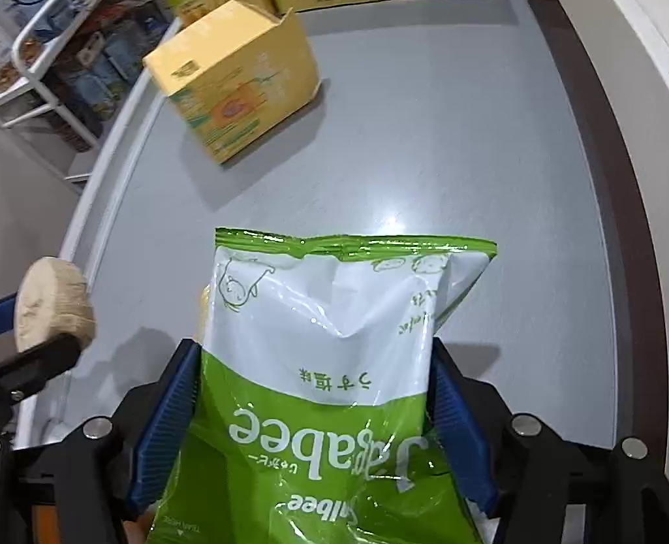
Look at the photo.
Along the camera's viewing axis, the surface at [622, 42] is 11.0 centimeters out.
The camera is separated from the surface at [428, 191] by 23.3 centimeters.
From the viewpoint of this photo, the surface at [412, 115] is 25.8 centimeters away.
The distance from the camera to the surface at [473, 411] comes out to 8.4 centimeters.
The scene depth at the surface at [198, 46] is 22.7 centimeters.
The actual distance between the surface at [428, 191] and the surface at [382, 160] is close to 3.8 centimeters.
